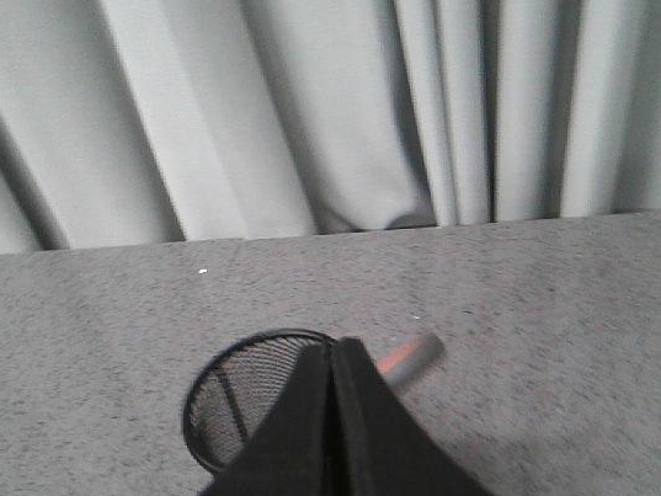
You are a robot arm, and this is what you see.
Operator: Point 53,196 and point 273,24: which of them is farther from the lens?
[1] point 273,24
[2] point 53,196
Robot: [2] point 53,196
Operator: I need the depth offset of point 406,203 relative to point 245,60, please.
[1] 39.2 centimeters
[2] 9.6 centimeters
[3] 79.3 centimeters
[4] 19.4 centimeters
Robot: [2] 9.6 centimeters
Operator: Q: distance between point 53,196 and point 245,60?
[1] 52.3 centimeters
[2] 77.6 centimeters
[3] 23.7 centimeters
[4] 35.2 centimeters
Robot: [3] 23.7 centimeters
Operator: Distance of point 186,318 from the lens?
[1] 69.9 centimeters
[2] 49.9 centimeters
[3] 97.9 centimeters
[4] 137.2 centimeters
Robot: [2] 49.9 centimeters
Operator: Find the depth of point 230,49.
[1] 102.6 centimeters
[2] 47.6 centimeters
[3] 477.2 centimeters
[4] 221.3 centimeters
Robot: [2] 47.6 centimeters
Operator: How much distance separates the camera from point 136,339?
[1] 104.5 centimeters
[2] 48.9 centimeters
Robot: [2] 48.9 centimeters
